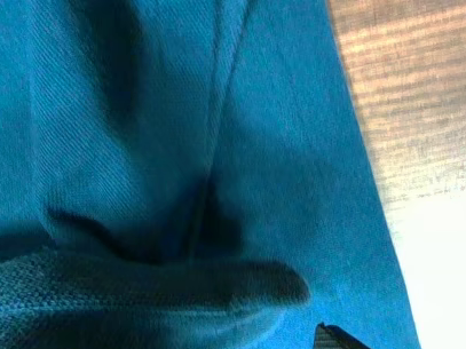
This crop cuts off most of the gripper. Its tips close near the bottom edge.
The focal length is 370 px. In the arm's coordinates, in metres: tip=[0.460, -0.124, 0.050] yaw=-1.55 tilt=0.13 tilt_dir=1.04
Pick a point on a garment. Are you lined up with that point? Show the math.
Garment: at (118, 132)
Going straight down, the gripper lands at: (215, 246)
Offset right in the picture ≈ -0.031 m
Offset up in the picture ≈ 0.045 m
Picture right, in the arm's axes = (cos(yaw), sin(yaw)) = (cos(-1.55), sin(-1.55)) = (0.021, -1.000)
Picture up, in the arm's axes = (-sin(yaw), cos(yaw)) = (1.000, 0.021)
Move = offset right × picture right + offset up × picture up = -0.031 × (0.021, -1.000) + 0.045 × (1.000, 0.021) = (0.044, 0.032) m
Goal = tip + move = (0.460, -0.124) + (0.044, 0.032) = (0.504, -0.092) m
Length of the move = √(0.044² + 0.032²) = 0.054 m
Lined up (within 0.02 m)? 0.054 ≥ 0.02, so no
